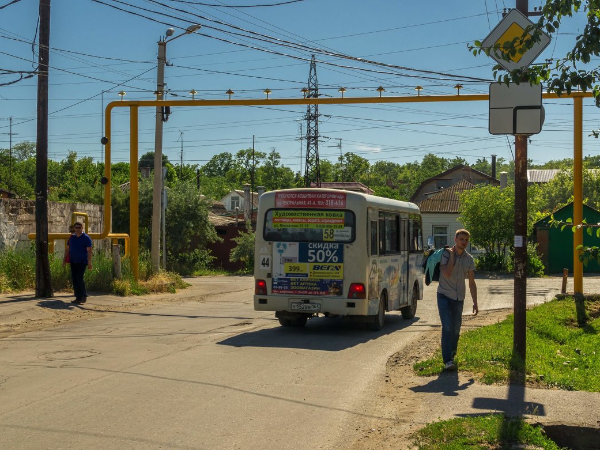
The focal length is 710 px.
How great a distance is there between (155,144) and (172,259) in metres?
14.6

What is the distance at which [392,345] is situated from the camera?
1202cm

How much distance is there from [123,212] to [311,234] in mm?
24531

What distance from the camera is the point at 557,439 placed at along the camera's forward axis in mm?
6196

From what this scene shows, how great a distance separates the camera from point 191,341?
11.8 metres

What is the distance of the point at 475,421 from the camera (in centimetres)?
629

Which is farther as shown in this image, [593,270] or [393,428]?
[593,270]

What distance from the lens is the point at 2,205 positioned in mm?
18767

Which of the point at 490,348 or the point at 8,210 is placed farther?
the point at 8,210

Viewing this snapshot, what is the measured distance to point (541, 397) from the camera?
290 inches

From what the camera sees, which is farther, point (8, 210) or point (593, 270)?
point (593, 270)

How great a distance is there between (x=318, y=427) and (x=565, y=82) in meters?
3.69

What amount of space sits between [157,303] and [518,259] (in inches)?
451

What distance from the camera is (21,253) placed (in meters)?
18.4

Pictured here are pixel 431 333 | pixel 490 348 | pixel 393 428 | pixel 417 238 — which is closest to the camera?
pixel 393 428

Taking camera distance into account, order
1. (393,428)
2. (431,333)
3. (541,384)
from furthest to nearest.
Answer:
(431,333)
(541,384)
(393,428)

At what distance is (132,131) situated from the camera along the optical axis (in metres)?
19.0

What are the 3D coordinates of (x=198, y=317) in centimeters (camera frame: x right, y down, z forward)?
(-224, 203, 1578)

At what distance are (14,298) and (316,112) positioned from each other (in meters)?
33.0

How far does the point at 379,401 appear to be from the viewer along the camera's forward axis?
7.74m

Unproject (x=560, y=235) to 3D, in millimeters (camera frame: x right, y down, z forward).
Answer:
(13863, 583, 37893)

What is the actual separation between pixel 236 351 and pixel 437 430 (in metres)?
5.11

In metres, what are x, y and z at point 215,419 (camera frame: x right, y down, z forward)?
(-0.78, 1.80, 6.61)
